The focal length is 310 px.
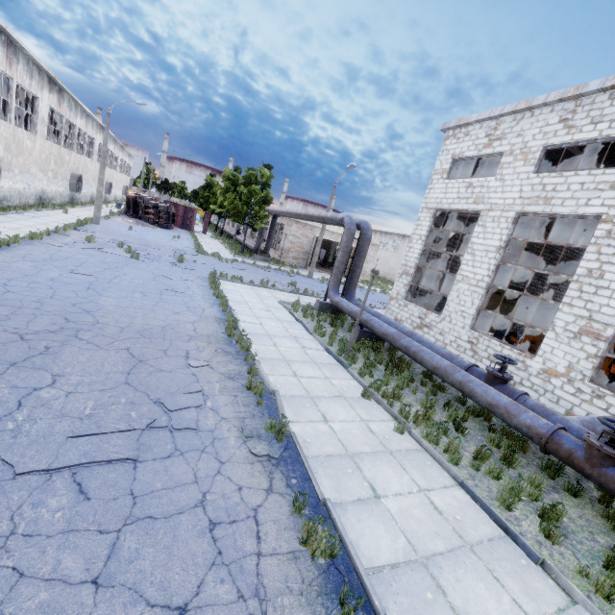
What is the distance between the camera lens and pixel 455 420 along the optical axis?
8.28 metres

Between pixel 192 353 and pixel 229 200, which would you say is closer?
pixel 192 353

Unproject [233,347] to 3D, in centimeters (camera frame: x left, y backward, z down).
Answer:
(226, -933, 121)

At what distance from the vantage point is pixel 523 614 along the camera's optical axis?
12.8 feet

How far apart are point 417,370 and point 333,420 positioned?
616 centimetres

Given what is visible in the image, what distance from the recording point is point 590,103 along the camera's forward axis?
422 inches

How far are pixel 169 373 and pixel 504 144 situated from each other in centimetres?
1585

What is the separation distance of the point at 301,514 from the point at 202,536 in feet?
4.53

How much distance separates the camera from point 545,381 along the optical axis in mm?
10688

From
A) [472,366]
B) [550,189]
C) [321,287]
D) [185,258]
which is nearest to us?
[472,366]

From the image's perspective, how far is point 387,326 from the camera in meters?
12.0

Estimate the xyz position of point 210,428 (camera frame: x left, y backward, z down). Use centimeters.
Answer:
(177, -564, 221)

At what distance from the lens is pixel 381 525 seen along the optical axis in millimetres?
4582

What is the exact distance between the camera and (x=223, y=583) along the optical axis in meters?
3.34

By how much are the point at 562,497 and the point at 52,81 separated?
37.8 m

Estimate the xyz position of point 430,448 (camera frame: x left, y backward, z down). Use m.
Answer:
(-2.68, -6.73, 3.08)

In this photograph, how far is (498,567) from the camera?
4.47 metres

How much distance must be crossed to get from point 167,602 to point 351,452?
12.4 feet

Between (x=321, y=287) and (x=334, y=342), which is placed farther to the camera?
(x=321, y=287)

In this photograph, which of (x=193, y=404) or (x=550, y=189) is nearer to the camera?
(x=193, y=404)

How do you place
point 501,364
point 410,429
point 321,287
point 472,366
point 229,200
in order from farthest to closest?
point 229,200, point 321,287, point 472,366, point 501,364, point 410,429

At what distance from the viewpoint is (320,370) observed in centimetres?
945

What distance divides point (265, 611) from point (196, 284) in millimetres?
13828
